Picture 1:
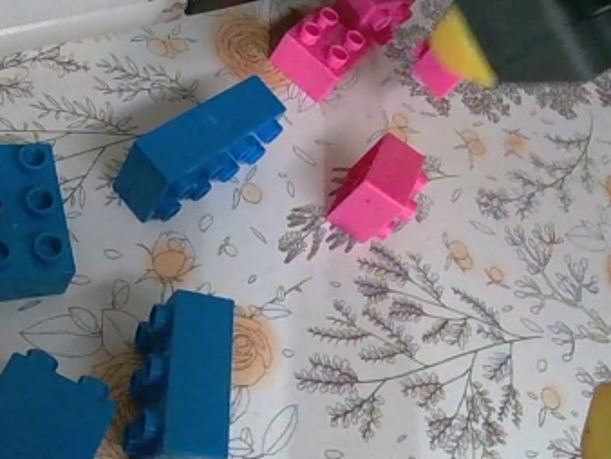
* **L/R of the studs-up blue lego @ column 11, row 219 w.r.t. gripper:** left
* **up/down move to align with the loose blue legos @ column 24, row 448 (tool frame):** down by 6.8 centimetres
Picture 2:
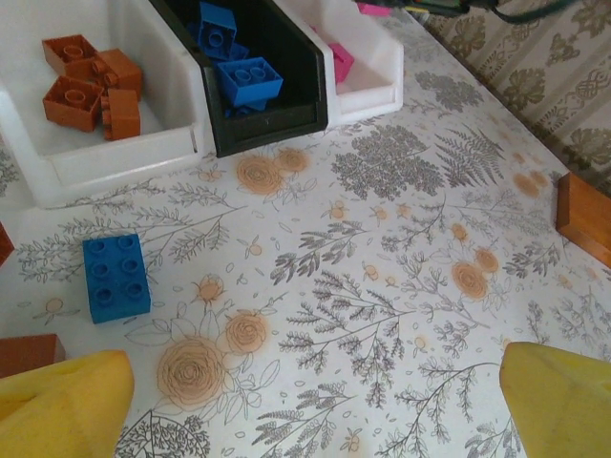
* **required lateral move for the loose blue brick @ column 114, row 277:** left
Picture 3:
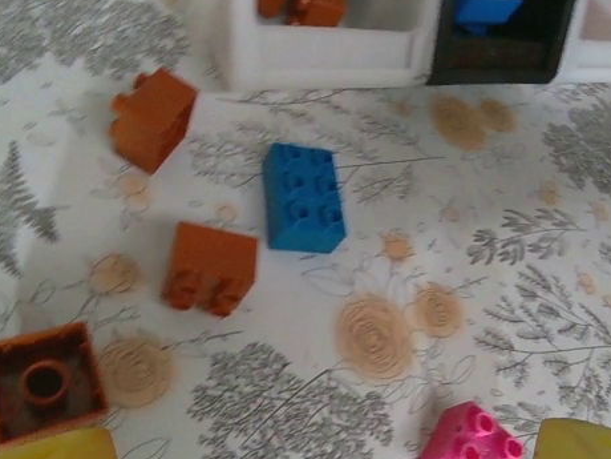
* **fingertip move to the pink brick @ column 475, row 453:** right by 6.2 centimetres, down by 8.9 centimetres, forward by 8.4 centimetres
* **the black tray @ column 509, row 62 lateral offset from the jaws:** right by 12.1 centimetres
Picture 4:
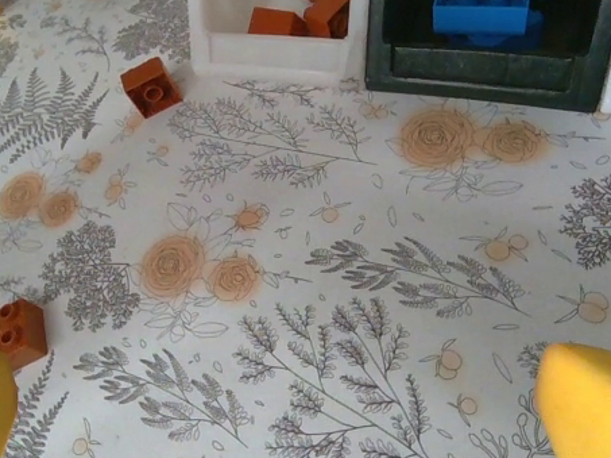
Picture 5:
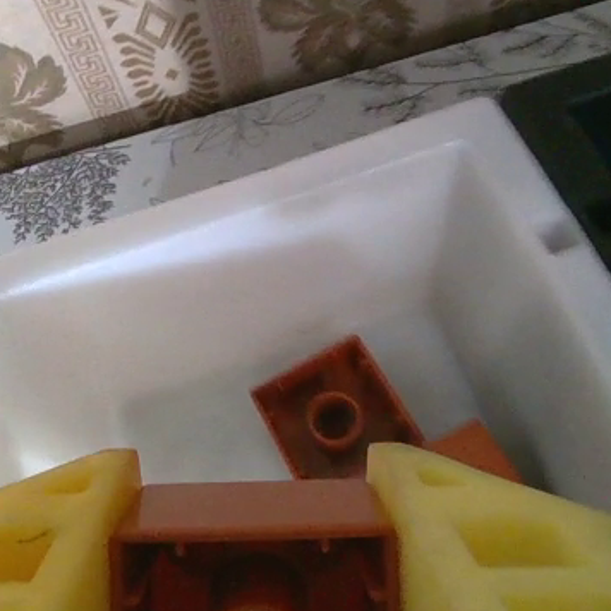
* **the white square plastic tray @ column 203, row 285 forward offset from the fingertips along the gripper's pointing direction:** 5.9 centimetres
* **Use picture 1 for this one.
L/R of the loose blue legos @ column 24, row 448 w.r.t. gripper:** left
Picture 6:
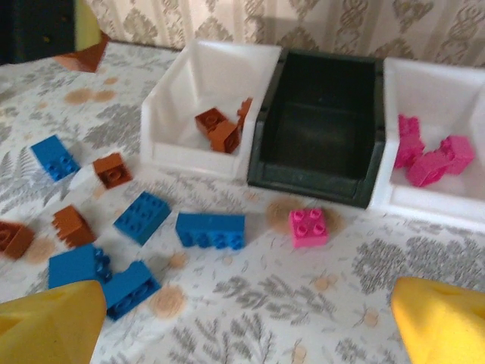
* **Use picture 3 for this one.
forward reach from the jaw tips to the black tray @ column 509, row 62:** 28.3 centimetres
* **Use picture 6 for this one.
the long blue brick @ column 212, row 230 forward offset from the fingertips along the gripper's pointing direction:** 15.6 centimetres
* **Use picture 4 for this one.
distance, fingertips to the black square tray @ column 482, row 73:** 23.5 centimetres
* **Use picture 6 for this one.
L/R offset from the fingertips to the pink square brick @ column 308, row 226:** right by 6.1 centimetres
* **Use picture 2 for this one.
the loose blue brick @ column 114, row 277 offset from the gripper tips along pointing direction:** 11.4 centimetres
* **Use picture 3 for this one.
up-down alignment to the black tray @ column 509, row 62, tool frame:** up by 4.1 centimetres
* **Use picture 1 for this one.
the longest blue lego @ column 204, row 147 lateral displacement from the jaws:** left by 0.7 centimetres
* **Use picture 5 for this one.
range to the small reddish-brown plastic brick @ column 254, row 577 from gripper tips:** 1.5 centimetres
